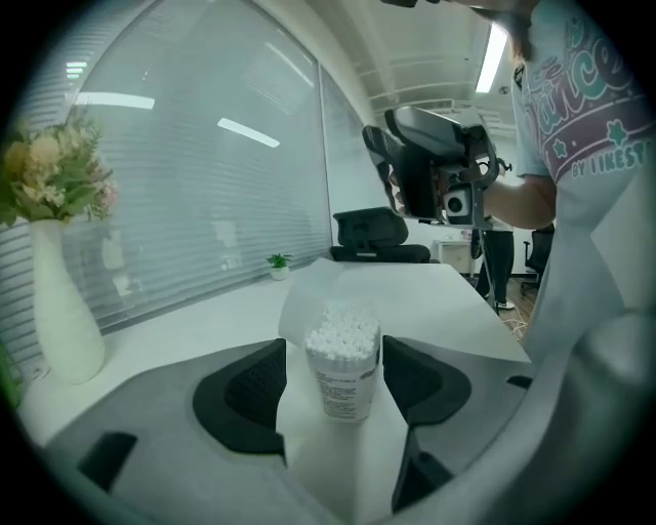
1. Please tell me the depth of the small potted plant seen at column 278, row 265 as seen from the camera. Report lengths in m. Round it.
about 0.48 m
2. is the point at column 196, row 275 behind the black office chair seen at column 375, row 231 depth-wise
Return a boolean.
false
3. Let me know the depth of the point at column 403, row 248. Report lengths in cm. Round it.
about 60 cm
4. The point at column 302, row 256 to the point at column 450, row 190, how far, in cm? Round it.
about 64 cm
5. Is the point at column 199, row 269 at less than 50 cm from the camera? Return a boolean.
true
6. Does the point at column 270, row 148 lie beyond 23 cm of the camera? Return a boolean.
true
